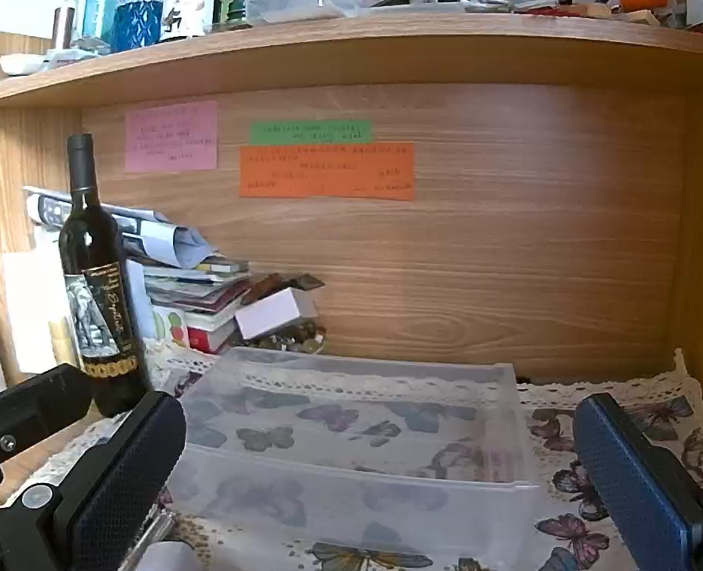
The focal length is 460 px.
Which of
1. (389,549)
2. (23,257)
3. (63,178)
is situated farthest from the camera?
(63,178)

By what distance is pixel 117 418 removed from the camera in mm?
414

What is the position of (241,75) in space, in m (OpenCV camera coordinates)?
(-0.103, -0.192, 0.388)

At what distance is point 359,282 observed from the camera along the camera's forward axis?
53.4 centimetres

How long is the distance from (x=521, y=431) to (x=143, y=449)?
262mm

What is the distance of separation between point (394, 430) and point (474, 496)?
178mm

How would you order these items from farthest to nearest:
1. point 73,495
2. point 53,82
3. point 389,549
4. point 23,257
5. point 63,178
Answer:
point 63,178 > point 23,257 > point 53,82 > point 389,549 > point 73,495

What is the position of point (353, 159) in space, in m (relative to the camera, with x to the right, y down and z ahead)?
(0.002, -0.138, 0.496)

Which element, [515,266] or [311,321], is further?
[311,321]

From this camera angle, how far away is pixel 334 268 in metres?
0.54

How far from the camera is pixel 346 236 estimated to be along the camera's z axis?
523 mm

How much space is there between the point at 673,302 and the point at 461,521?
1.223 feet

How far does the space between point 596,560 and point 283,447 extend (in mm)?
271

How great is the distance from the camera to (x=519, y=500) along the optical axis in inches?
9.22

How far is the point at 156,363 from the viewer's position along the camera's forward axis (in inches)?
18.78

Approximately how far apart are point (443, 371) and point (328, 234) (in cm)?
21.8

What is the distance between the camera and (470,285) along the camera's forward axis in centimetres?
50.6

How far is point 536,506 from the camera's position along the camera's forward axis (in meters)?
0.30

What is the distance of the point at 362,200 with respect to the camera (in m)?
0.51

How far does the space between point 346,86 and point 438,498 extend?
41.2 cm

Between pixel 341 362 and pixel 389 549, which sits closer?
pixel 389 549

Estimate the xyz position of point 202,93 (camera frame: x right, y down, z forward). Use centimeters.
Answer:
(-17.7, -22.3, 49.1)

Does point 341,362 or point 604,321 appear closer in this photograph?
point 341,362
